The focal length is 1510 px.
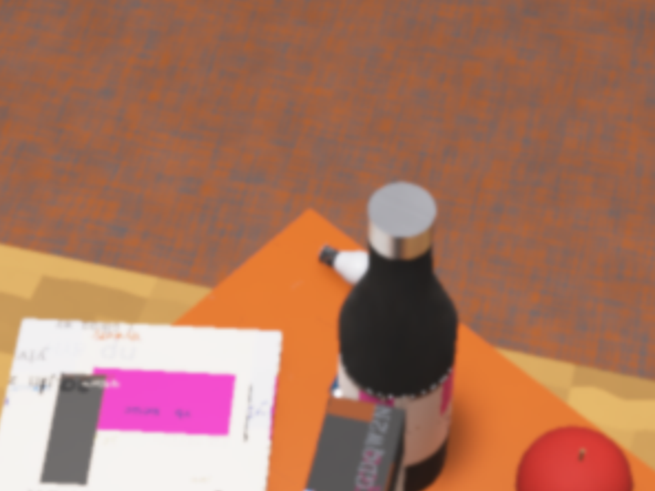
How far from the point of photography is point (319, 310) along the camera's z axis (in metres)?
0.915

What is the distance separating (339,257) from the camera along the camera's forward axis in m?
0.917

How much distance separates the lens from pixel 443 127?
5.968 ft

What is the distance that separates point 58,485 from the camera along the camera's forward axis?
2.758 ft

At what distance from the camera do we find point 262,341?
0.892 m

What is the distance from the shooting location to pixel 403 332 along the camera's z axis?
71.4cm

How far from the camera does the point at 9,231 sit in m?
1.743

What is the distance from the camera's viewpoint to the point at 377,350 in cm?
72.3
